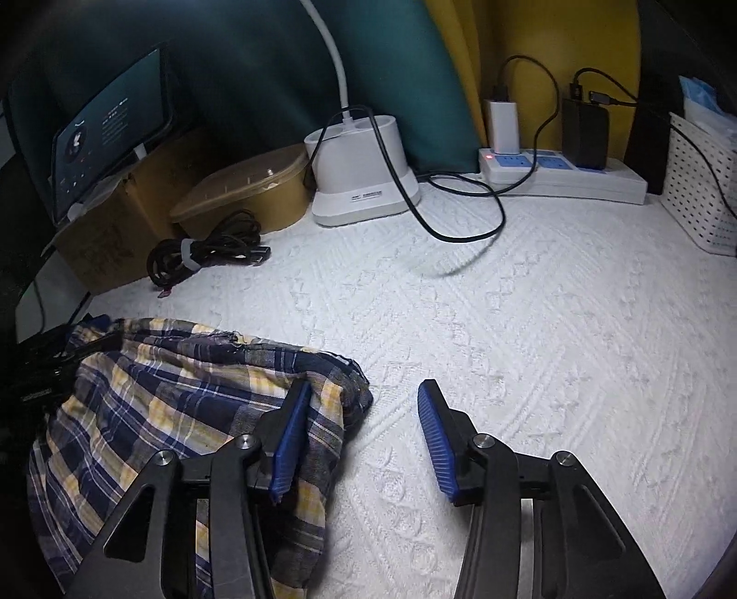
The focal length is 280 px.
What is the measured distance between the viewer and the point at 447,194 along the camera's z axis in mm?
241

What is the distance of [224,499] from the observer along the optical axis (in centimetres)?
5.4

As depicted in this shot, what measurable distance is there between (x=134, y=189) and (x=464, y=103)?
1.128 feet

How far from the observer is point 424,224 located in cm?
19.2

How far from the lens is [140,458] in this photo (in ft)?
0.392

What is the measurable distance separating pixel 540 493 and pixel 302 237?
248 mm

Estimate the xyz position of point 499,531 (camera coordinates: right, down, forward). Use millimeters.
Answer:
(30, 47, 45)

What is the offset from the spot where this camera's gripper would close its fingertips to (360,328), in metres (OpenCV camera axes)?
(-0.003, -0.030, 0.037)

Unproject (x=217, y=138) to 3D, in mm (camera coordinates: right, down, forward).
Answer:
(-207, -253, 309)

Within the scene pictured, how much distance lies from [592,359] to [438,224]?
5.94 inches

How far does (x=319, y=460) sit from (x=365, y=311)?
0.316 feet

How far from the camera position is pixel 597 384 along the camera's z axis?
102 millimetres

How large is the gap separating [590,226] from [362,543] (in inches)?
10.25

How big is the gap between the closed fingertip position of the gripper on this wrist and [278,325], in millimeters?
85

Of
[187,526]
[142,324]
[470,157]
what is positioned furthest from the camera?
[470,157]

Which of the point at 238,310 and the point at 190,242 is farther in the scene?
the point at 190,242

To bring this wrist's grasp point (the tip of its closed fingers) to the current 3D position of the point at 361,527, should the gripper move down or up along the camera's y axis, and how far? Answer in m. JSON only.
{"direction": "down", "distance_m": 0.051}

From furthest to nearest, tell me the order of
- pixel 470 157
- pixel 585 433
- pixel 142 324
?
pixel 470 157 → pixel 142 324 → pixel 585 433

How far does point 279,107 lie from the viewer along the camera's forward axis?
250 mm

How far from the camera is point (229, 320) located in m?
0.198

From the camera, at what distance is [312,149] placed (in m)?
0.239

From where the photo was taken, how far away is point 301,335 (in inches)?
6.82

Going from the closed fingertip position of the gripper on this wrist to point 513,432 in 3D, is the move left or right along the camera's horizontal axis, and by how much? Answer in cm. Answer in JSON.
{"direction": "right", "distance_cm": 6.4}

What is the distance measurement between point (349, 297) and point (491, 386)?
4.05 inches

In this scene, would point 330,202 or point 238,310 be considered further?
point 330,202

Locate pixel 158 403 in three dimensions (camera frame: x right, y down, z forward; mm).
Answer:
(-131, 55, 142)

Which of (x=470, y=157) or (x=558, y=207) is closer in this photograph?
(x=558, y=207)
